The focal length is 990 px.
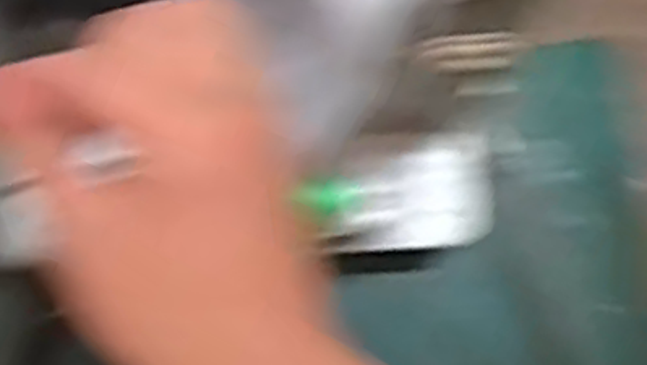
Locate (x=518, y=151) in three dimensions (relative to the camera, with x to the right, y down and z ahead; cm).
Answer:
(8.5, -1.4, 45.9)

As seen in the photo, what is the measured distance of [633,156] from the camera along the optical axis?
18.04 inches

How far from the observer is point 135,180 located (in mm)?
278

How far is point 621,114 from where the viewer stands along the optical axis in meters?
0.460

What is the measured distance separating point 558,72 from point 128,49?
0.234m

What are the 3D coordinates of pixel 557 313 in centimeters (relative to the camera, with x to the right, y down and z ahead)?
(10.0, 5.7, 45.1)

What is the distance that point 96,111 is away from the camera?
0.923 feet

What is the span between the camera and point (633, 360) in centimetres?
44.0

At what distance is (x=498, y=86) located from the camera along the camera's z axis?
402 mm

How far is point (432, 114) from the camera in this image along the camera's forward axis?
16.18 inches

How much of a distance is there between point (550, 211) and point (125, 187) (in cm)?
23.7

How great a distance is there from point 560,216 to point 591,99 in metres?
0.054

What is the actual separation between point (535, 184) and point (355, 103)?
0.127 metres

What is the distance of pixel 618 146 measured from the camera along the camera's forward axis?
457 millimetres

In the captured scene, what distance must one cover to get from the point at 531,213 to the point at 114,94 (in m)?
0.234

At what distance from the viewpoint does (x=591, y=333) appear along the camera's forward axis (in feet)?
1.463

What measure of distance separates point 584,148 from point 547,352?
9.1 centimetres

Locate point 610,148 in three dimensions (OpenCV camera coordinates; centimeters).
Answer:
(12.4, -1.5, 45.7)
